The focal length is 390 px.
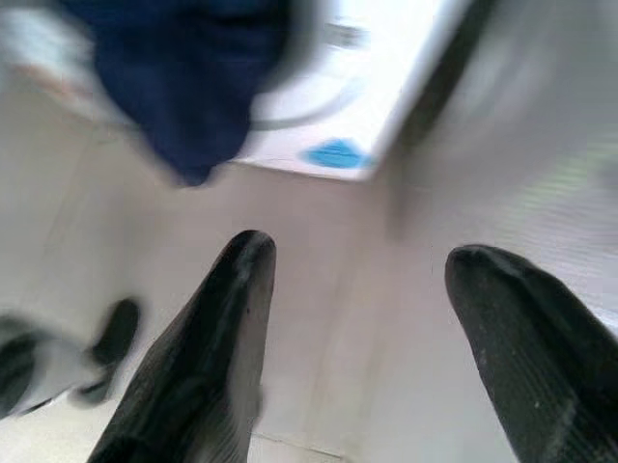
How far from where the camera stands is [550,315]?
65 mm

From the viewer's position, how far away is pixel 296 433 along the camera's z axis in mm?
663

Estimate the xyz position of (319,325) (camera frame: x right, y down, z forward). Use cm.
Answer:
(1.8, 18.3, 69.5)

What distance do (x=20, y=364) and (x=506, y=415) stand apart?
0.445 m

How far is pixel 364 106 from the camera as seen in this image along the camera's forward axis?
492 millimetres

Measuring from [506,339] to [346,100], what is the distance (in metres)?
0.447

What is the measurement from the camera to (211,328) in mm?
62

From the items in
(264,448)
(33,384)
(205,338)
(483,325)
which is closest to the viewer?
(205,338)

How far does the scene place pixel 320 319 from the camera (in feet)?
2.288

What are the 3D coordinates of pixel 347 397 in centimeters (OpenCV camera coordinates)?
(6.6, 30.5, 67.4)

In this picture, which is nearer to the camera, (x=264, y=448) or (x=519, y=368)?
(x=519, y=368)

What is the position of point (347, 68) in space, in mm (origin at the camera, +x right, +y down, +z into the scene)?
(41, -168, 422)

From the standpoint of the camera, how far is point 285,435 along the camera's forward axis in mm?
662

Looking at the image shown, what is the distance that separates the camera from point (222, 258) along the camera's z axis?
0.265ft

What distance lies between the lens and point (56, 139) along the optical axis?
0.808 meters

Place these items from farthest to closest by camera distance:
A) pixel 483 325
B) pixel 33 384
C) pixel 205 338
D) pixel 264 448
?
1. pixel 264 448
2. pixel 33 384
3. pixel 483 325
4. pixel 205 338

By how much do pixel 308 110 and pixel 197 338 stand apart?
498 millimetres

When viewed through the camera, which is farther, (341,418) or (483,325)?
(341,418)

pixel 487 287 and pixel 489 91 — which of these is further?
pixel 489 91

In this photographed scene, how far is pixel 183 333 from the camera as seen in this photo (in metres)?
0.062

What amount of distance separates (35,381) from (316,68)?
442mm

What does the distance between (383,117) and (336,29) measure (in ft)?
0.531

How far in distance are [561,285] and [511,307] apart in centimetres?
1.0
